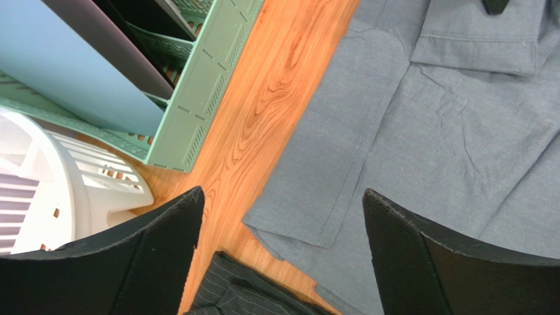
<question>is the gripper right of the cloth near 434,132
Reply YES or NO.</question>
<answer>NO.</answer>
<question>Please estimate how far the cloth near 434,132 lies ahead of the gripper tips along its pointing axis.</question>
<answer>Estimated 15.4 centimetres.</answer>
